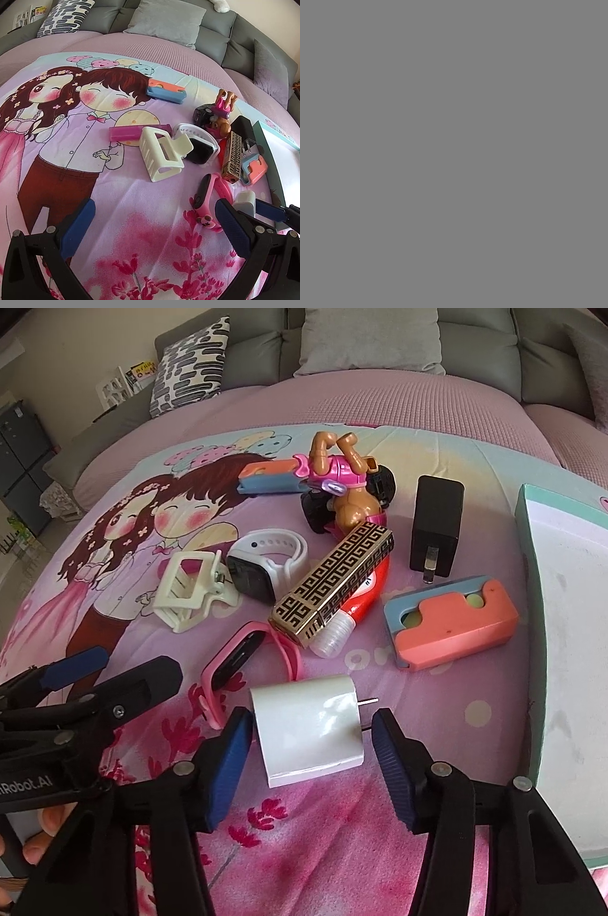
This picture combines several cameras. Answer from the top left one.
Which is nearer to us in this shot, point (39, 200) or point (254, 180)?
point (39, 200)
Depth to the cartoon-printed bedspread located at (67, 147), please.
0.141 m
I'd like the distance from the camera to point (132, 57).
0.357 m
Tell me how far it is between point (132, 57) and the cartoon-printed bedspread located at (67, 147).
0.352 m
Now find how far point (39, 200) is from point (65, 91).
0.170 m
